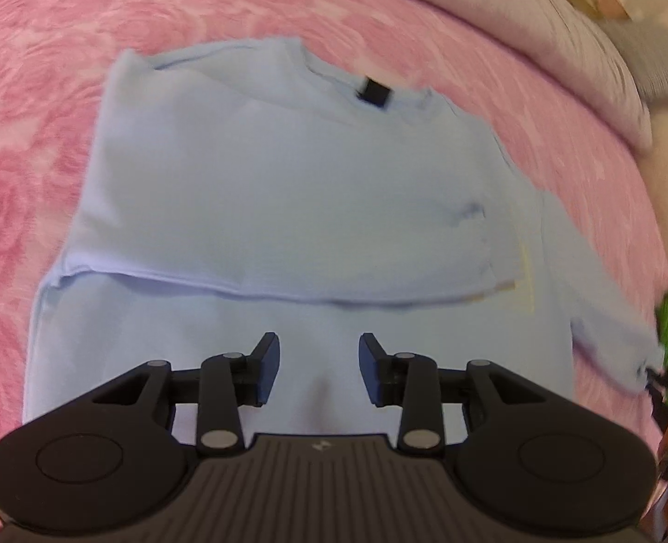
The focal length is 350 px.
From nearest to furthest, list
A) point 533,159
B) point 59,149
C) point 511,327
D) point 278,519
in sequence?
point 278,519, point 59,149, point 511,327, point 533,159

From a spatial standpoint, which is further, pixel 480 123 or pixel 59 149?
pixel 480 123

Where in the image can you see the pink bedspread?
(27, 147)

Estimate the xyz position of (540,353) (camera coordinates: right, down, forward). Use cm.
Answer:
(20.6, 8.1, 29.8)

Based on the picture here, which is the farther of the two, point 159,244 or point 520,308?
point 520,308

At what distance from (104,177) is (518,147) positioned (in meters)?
0.452

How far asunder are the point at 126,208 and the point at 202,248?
0.059 meters

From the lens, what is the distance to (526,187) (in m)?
0.370

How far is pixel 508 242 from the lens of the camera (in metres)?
0.324

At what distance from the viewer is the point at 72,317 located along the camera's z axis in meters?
0.160

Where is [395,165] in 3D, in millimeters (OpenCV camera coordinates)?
(54, -92, 294)

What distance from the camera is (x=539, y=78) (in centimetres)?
52.6

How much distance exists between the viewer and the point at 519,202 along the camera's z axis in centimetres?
35.4

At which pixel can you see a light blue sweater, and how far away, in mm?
(282, 202), 238 mm

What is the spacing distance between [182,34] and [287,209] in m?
0.211

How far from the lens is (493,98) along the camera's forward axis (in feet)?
1.349

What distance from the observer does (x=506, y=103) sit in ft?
1.381

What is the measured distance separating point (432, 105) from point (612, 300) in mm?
366

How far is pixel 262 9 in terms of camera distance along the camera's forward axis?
300 millimetres
